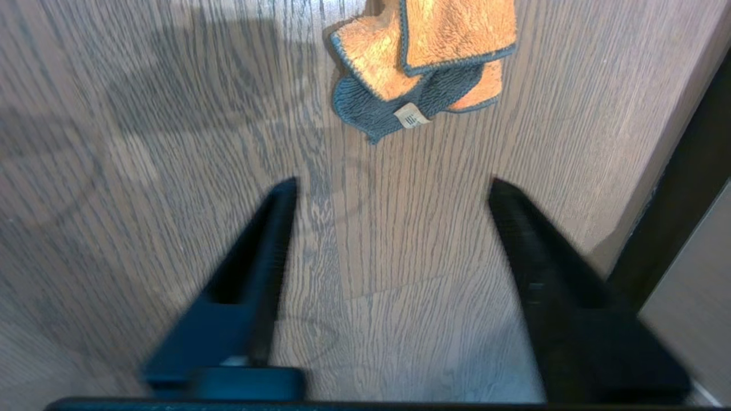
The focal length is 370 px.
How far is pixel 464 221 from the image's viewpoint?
0.365 metres

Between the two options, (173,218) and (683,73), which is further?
(683,73)

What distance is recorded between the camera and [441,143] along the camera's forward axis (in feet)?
1.006

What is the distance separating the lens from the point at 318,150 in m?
0.288

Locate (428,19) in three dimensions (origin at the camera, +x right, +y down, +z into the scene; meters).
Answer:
(0.036, -0.104, 0.207)

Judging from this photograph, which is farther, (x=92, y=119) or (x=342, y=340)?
(x=342, y=340)

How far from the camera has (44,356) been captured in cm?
32.0

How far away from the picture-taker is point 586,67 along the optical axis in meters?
0.297

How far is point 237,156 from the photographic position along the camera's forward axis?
0.896 ft

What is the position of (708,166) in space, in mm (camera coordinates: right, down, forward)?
(341, -35, 358)

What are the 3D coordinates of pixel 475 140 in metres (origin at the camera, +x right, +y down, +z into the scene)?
(0.094, -0.053, 0.311)

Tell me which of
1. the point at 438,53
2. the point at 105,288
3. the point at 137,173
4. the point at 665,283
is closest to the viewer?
the point at 438,53

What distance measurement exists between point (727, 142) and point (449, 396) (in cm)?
49.4

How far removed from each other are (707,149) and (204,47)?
0.459 metres

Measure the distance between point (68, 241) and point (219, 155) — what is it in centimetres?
13.0

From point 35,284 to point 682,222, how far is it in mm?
611

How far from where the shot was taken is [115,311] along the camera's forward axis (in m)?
0.317

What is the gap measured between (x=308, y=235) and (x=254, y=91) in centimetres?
13.5

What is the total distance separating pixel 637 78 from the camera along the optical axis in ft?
1.042

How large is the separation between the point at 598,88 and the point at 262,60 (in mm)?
278

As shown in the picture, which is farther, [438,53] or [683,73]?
[683,73]

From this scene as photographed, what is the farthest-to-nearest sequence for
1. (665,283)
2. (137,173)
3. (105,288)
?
(665,283)
(105,288)
(137,173)

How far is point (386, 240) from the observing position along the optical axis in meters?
0.354
